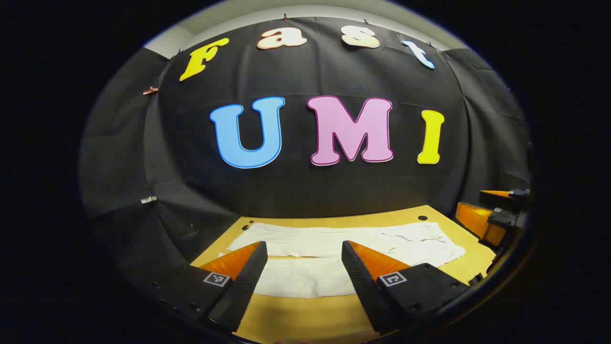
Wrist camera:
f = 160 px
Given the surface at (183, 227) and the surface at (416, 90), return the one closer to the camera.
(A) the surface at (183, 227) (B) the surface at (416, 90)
(B) the surface at (416, 90)
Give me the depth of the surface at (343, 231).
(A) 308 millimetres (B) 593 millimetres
(B) 593 millimetres
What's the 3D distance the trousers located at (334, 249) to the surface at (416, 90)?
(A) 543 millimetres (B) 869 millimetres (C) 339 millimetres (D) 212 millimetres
(B) 869 millimetres
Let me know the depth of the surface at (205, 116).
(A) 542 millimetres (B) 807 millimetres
(A) 542 millimetres
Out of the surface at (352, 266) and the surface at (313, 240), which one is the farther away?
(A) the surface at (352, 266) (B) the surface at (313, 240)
(B) the surface at (313, 240)
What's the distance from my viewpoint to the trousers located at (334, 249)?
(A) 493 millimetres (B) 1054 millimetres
(A) 493 millimetres
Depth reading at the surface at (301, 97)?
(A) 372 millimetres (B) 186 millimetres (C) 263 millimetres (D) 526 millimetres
(D) 526 millimetres
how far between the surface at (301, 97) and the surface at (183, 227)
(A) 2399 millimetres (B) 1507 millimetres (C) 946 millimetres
(C) 946 millimetres
